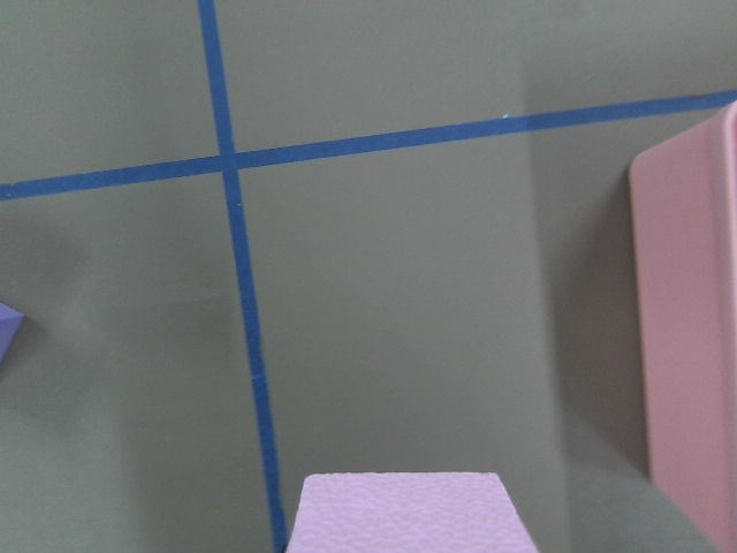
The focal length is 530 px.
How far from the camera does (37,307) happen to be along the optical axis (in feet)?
1.105

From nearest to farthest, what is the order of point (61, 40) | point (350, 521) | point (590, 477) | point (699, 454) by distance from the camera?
point (350, 521) < point (699, 454) < point (61, 40) < point (590, 477)

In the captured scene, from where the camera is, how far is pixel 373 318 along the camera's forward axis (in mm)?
346

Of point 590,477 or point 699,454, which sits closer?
point 699,454

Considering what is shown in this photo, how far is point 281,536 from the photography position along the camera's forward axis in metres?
0.353

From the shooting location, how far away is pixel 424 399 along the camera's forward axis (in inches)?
13.83

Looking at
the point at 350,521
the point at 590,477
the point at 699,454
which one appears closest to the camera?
the point at 350,521

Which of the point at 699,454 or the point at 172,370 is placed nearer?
the point at 699,454

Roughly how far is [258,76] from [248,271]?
0.122 metres

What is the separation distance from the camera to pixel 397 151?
34.0cm

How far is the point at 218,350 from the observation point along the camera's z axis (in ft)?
1.126

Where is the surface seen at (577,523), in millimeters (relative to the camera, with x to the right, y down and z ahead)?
(141, 166, 361)

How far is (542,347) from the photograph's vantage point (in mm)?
352

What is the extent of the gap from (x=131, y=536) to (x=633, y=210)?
1.277 ft

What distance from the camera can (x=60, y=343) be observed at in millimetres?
339

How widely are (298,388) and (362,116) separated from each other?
0.179 meters

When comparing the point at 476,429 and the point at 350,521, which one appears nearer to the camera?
the point at 350,521

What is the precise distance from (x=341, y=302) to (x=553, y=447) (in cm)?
17.2

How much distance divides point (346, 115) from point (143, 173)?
13.2cm

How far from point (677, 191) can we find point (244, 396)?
0.928 feet

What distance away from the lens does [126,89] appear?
1.084ft

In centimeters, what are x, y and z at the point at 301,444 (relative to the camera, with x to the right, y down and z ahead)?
(-4.4, 10.8, 34.9)

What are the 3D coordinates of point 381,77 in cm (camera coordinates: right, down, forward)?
(0.8, -12.7, 33.7)
